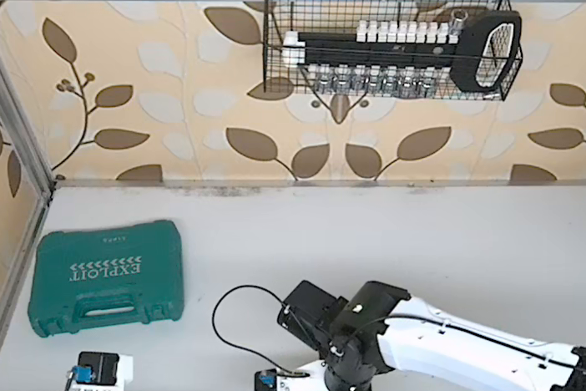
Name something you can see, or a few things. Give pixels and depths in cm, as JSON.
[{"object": "green plastic tool case", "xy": [133, 274], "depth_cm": 103.2}]
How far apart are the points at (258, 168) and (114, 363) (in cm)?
70.6
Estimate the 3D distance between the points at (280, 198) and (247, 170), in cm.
9.2
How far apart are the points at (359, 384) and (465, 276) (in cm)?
44.8
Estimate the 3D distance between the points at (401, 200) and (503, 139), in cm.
22.7
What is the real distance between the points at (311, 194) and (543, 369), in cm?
76.1
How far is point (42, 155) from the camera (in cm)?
121.6
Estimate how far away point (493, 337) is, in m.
0.55
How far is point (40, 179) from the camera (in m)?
1.23
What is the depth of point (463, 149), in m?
1.20
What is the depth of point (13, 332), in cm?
102.8
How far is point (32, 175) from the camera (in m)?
1.22
